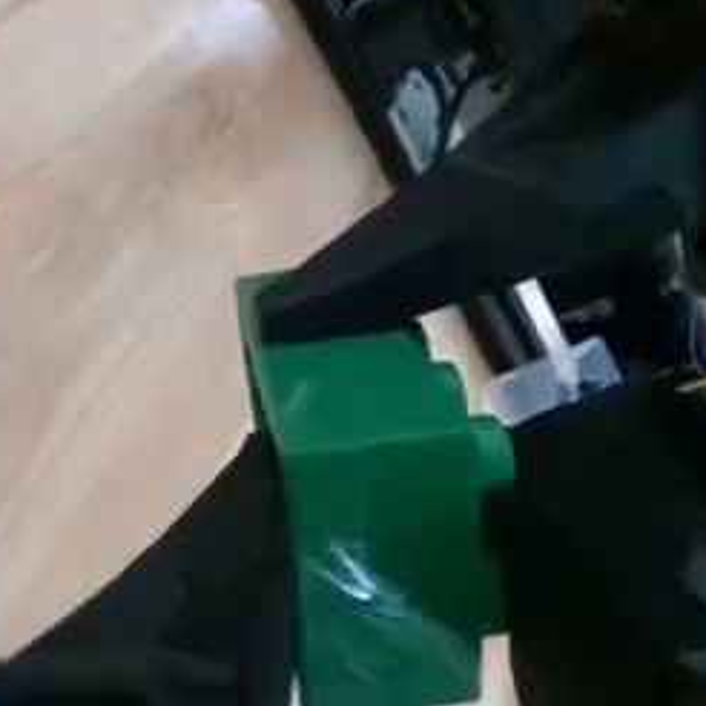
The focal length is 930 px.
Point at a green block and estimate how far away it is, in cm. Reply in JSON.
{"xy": [363, 520], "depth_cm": 8.9}
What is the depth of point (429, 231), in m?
0.110
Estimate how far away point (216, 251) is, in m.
0.408
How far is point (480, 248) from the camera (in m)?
0.109
